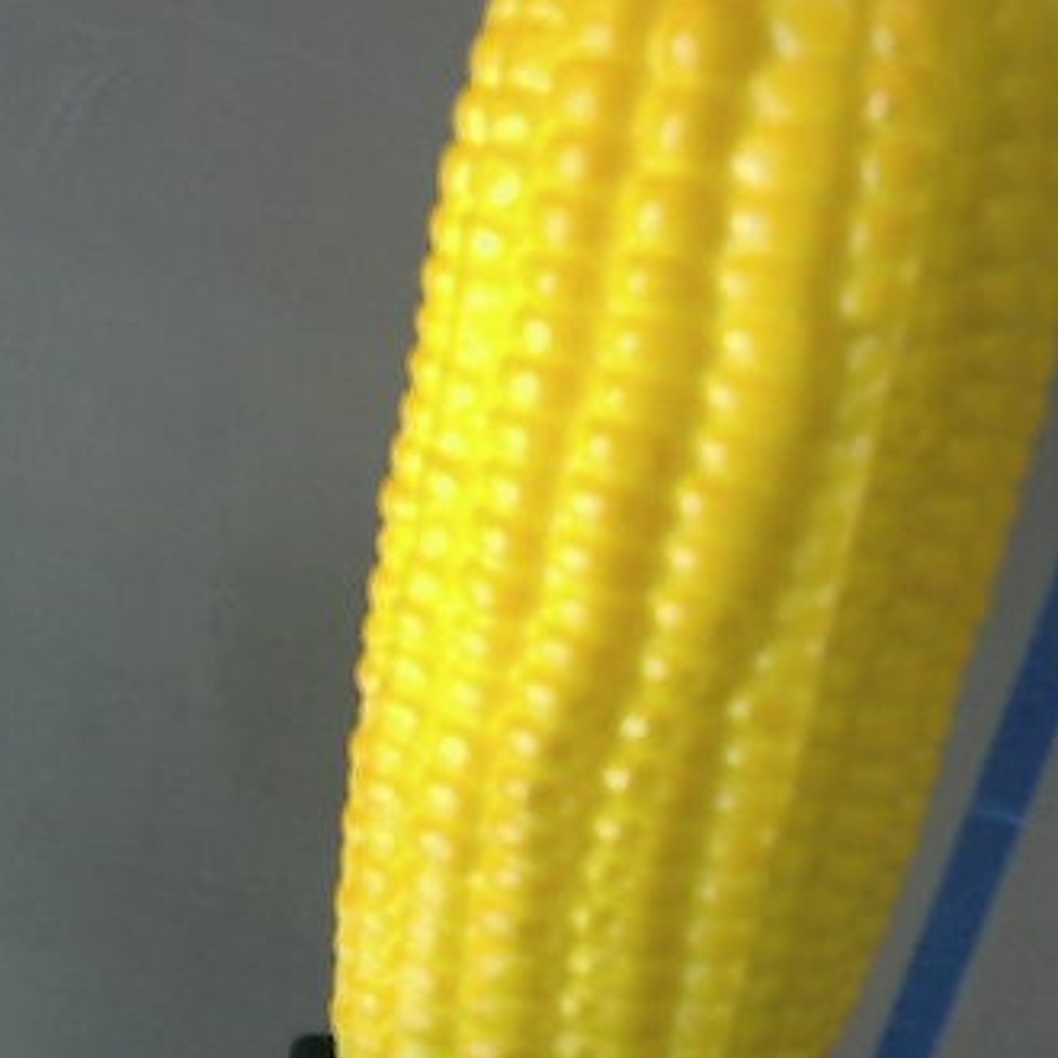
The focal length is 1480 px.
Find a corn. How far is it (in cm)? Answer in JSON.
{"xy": [764, 174], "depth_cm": 10.3}
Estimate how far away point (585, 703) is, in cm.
11.4
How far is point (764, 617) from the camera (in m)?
0.11
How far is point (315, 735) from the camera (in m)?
0.22
